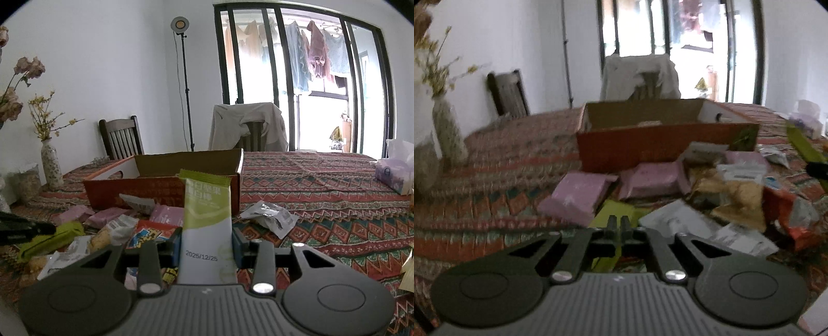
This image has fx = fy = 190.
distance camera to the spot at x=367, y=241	20 centimeters
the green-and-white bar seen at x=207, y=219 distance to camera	12 centimeters
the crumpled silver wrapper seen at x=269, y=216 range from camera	27 centimeters
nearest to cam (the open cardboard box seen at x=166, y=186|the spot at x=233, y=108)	the open cardboard box seen at x=166, y=186
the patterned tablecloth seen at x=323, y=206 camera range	31 centimeters
